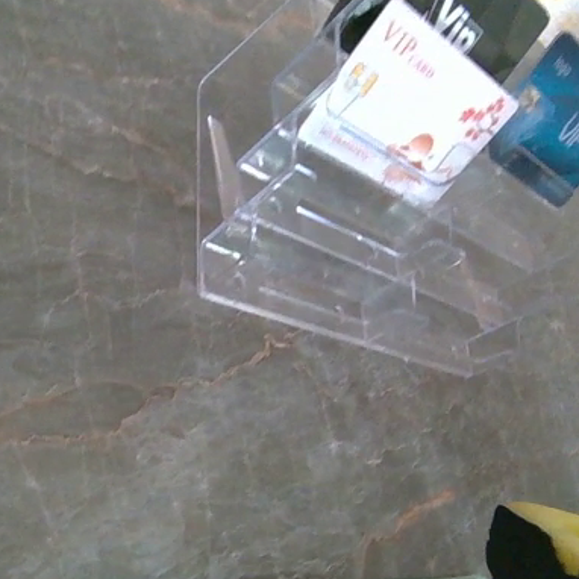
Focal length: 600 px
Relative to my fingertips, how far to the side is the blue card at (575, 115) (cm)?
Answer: 16.8 right
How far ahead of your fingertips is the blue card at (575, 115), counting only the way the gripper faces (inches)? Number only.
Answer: 8.7
